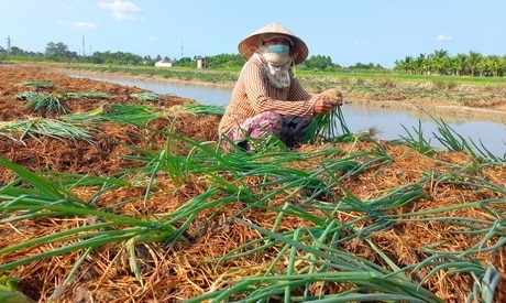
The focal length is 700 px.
In this picture, how far from the camera is the conical straw hat at (273, 29)? Roughly is fine. ~4.4 metres
What's the length of the vector from the striped long-sleeve shirt at (263, 97) to the conical straw hat at (273, 29)? Roughly is fine. ~0.5 metres
Guess how far the striped long-sleeve shirt at (263, 97) is from the lens. Roughly is fine. ~4.2 metres
Not the pixel distance, the real one: how far is the farmer squatting in field at (272, 92) from the surface at (32, 209)? Roughly is fine. ~2.1 metres
Range to the surface at (32, 209)? Roughly is fine. ~2.7 metres
Along the viewing direction, how far away is the farmer squatting in field at (272, 92)? Roughly is fine. ~4.4 metres
What depth would a depth sensor at the camera report for the surface at (429, 193)? Roughly is fine. ~3.1 metres
Can you tell if the surface at (111, 249) is more than 1 metre away from the camera? Return a boolean. true
